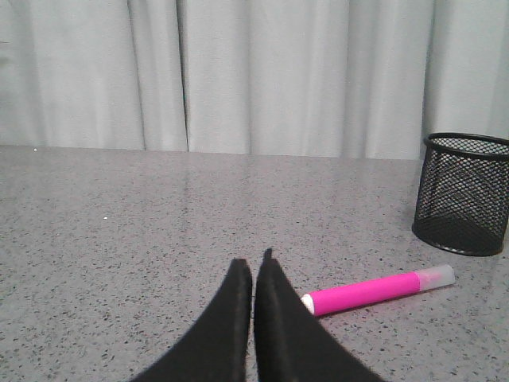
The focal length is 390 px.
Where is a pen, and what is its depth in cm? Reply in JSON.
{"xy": [374, 290], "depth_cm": 28.3}
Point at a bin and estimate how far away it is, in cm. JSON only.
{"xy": [463, 193], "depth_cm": 34.5}
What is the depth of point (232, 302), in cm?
8.6
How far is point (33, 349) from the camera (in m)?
0.233
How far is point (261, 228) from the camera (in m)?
0.398
